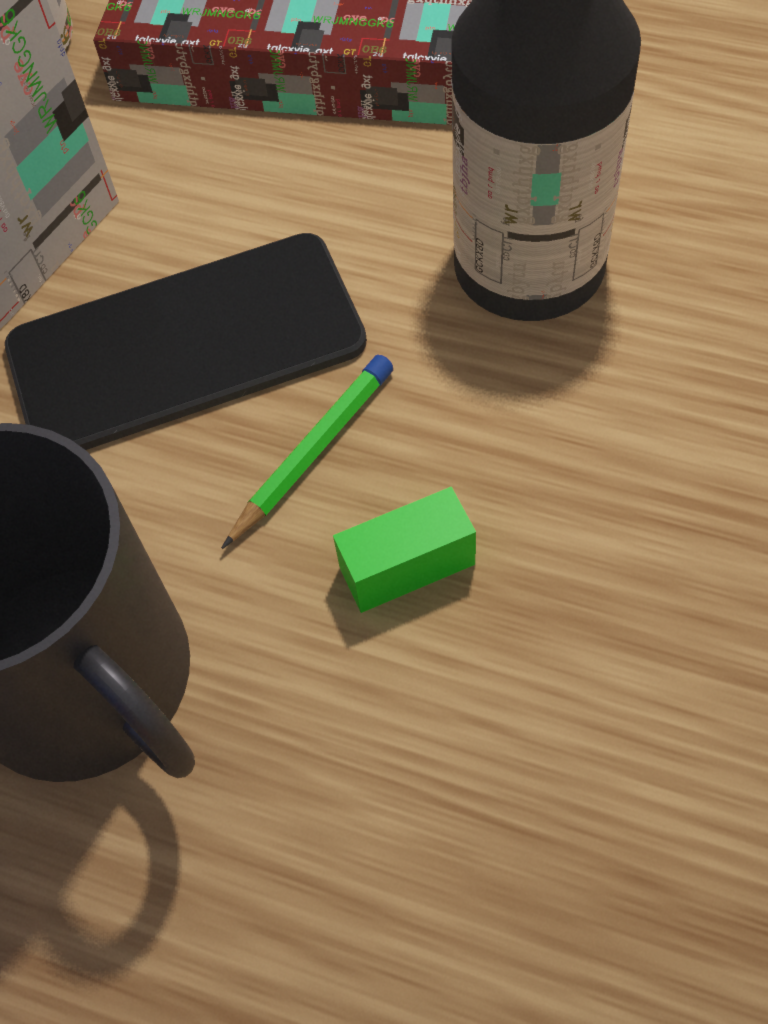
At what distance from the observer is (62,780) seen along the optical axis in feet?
1.43

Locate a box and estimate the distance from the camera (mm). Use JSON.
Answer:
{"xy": [284, 55], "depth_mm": 563}

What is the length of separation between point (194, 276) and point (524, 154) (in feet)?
0.56

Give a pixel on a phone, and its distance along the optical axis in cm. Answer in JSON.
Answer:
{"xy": [185, 342], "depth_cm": 52.1}

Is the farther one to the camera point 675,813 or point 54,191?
point 54,191

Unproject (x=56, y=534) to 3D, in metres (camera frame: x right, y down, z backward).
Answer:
(-0.123, 0.008, -0.448)

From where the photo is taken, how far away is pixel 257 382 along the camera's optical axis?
51.0cm

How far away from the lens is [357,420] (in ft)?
1.66

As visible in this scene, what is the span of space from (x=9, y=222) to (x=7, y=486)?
155 mm

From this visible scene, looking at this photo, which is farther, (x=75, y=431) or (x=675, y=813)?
(x=75, y=431)

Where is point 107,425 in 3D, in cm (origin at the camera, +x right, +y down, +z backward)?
(-11.7, -3.6, -50.2)

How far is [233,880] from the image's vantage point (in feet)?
1.37

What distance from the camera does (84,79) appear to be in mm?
616

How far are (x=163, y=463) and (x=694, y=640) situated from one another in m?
0.23

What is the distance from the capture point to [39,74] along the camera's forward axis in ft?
1.60

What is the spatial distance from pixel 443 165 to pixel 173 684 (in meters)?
0.29

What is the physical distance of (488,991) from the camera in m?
0.40

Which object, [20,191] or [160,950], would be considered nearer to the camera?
[160,950]

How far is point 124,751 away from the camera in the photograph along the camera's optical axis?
1.414 feet
